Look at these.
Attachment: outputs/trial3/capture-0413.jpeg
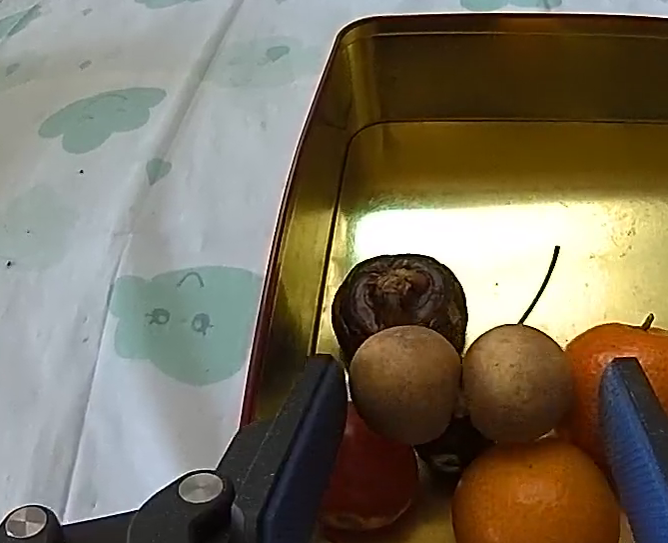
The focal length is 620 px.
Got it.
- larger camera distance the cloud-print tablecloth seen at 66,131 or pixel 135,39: pixel 135,39
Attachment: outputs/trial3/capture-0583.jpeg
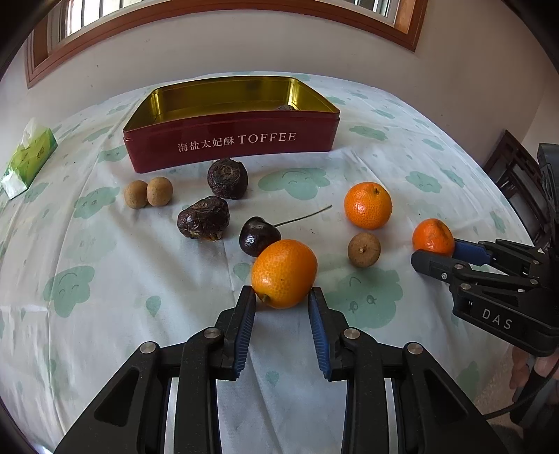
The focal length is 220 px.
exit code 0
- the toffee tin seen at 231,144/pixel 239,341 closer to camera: pixel 239,341
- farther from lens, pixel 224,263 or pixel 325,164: pixel 325,164
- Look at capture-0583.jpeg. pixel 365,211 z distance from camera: 15.4cm
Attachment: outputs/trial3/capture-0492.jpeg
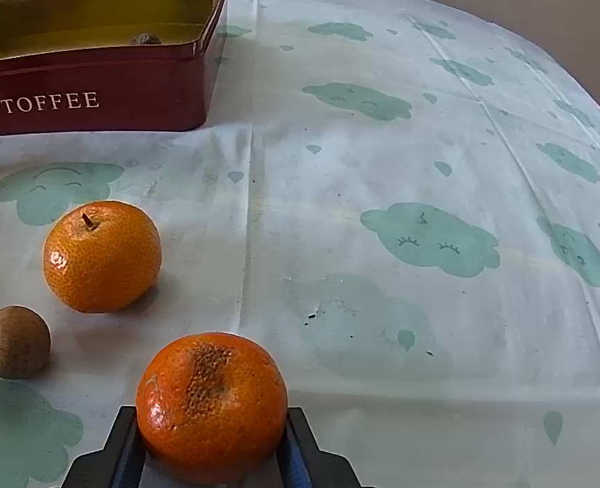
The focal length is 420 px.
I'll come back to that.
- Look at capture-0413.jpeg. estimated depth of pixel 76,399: 18.6cm
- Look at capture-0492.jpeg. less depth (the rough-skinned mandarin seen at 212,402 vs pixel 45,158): the rough-skinned mandarin seen at 212,402
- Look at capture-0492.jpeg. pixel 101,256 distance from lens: 12.2cm
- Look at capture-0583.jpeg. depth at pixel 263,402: 9.1cm
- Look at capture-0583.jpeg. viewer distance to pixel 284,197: 18.4cm
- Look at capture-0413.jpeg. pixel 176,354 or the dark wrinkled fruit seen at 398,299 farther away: pixel 176,354
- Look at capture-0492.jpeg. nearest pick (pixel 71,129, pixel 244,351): pixel 244,351
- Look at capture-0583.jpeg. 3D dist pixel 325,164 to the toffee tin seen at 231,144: 10.2cm
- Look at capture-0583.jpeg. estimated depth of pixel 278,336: 11.7cm
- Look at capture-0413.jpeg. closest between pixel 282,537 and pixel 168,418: pixel 282,537
